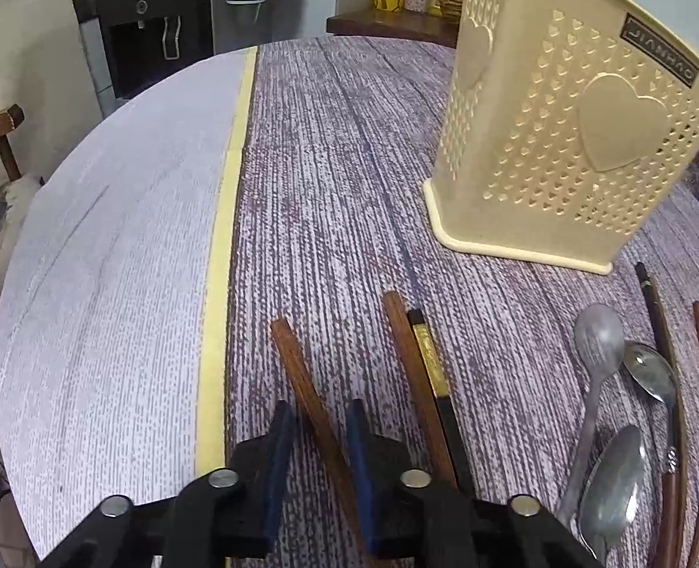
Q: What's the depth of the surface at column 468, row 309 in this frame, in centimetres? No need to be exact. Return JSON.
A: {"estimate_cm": 16}
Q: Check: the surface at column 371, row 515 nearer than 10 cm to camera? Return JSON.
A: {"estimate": true}
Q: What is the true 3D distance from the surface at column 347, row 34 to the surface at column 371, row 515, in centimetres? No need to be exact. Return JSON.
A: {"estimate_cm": 83}
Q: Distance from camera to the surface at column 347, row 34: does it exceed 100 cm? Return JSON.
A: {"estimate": false}
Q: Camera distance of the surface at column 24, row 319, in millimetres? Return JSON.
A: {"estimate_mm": 131}
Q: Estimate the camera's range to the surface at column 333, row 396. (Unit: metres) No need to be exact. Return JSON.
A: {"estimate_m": 0.13}
